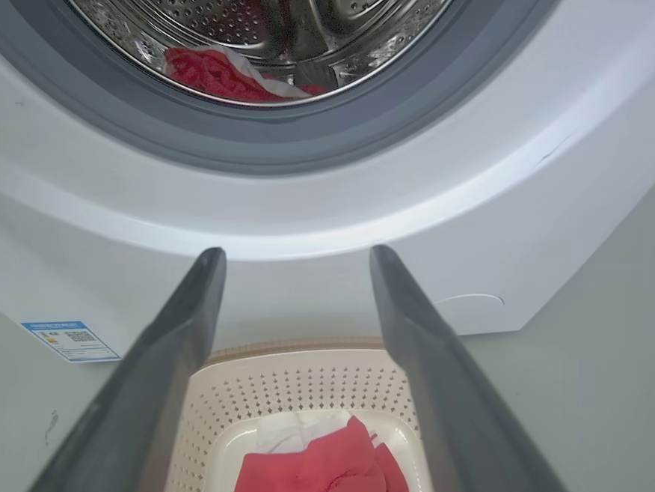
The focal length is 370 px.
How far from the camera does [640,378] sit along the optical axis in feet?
1.64

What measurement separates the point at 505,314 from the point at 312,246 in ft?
0.92

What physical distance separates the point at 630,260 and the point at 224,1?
2.535 ft

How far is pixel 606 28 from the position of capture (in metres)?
0.22

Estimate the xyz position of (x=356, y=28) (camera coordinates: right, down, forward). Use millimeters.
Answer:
(44, -340, 564)

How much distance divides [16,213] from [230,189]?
0.519ft

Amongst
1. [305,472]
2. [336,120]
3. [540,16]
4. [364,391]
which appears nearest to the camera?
[540,16]

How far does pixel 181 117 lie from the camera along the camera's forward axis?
26.0 cm

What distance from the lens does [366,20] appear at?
55.7 centimetres

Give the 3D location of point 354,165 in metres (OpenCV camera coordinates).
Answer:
(0.019, -0.061, 0.281)

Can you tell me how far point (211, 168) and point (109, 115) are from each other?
0.07 meters

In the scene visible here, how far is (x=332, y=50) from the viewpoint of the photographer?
0.58 metres

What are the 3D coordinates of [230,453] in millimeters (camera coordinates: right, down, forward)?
(-114, 242, 425)

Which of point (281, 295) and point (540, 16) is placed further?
point (281, 295)

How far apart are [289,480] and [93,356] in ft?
0.97

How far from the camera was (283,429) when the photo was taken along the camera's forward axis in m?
0.44

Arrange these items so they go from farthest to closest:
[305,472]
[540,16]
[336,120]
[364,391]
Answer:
[364,391] → [305,472] → [336,120] → [540,16]

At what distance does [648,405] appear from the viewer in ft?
1.57

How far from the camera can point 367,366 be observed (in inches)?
15.15

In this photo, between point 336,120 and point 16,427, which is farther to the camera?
point 16,427

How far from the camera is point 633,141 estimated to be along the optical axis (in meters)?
0.26

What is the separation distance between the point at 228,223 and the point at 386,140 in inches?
5.80
